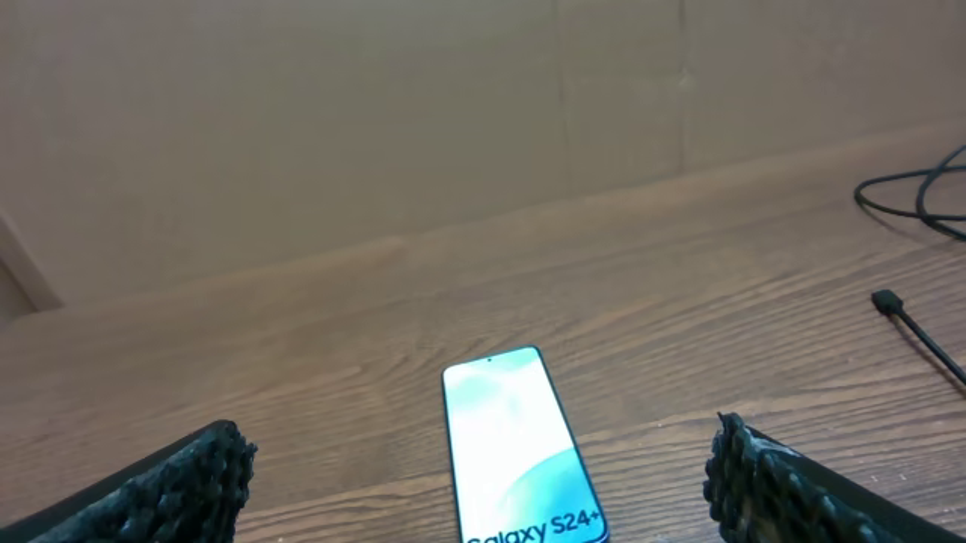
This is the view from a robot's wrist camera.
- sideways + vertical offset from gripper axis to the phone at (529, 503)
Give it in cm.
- The gripper should go 2.4 cm to the right and 15.2 cm down.
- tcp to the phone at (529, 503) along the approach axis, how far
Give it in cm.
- 10.9 cm forward.
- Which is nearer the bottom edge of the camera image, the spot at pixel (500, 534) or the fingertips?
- The spot at pixel (500, 534) is closer to the bottom edge than the fingertips.
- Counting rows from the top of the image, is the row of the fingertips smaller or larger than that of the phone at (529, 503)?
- The row number is smaller for the fingertips.
